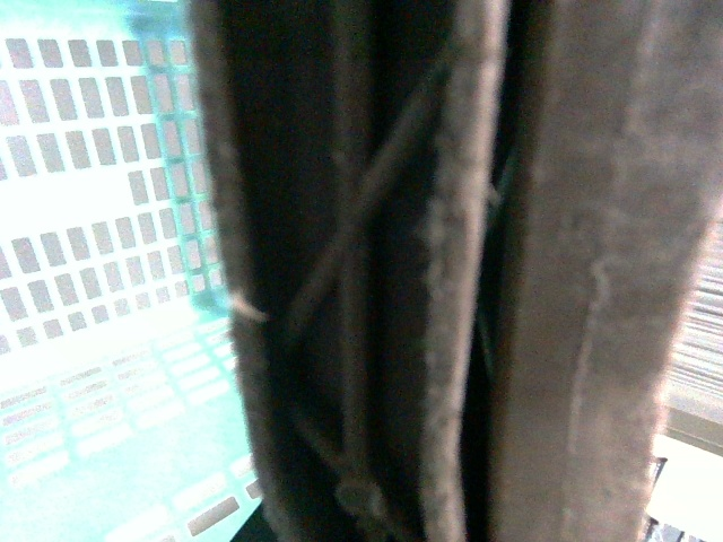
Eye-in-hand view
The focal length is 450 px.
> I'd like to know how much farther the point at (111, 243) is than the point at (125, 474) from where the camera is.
0.051 metres
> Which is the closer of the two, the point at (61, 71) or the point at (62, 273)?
the point at (61, 71)
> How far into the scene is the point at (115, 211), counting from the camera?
0.262 metres
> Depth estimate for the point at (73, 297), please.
0.265 metres
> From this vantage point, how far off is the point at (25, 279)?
0.245 metres
